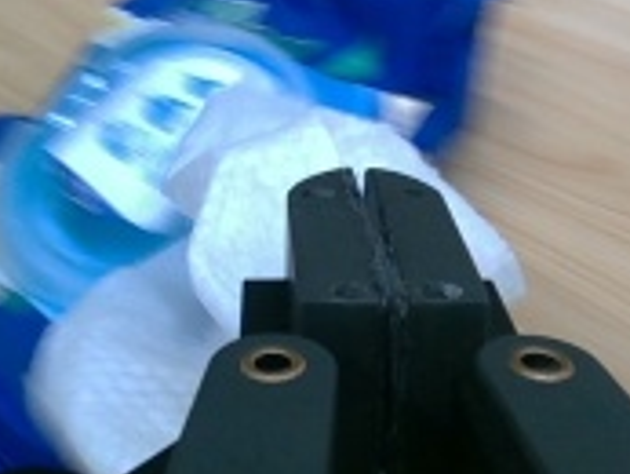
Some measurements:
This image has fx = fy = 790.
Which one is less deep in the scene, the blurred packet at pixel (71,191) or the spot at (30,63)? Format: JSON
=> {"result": "blurred packet at pixel (71,191)"}
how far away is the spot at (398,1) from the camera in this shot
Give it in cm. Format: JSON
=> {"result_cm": 25.6}
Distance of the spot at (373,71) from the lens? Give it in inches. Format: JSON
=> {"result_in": 10.2}
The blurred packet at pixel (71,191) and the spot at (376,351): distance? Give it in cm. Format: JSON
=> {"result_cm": 14.6}
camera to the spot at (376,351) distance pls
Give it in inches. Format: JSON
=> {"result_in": 3.1}
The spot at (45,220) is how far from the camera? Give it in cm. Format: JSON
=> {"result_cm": 20.4}
